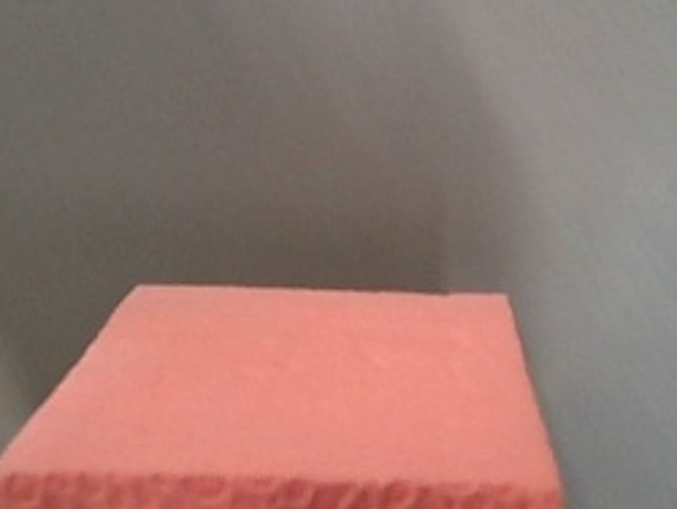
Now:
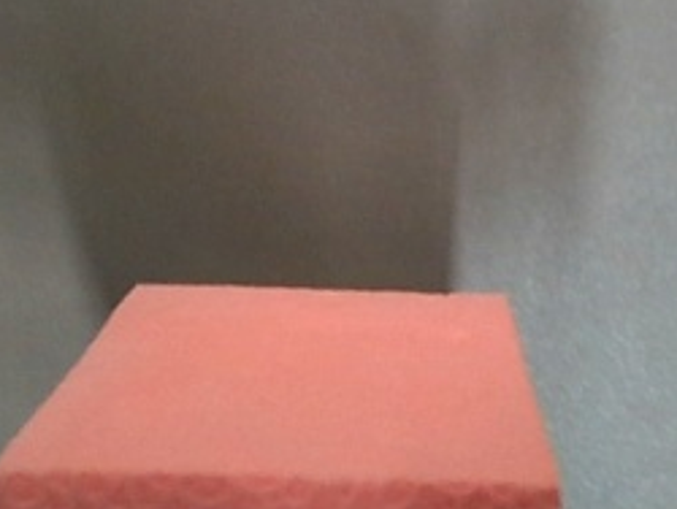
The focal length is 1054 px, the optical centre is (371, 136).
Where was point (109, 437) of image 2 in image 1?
moved
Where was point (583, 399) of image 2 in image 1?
out of view
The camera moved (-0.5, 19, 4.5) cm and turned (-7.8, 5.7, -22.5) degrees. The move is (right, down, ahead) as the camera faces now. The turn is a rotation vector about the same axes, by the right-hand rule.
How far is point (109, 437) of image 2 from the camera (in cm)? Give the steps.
In image 1: it moved, so can't triangulate
Depth ≈ 11.3 cm
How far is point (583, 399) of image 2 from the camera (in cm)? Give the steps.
In image 1: out of view, so can't triangulate
Depth ≈ 20.3 cm
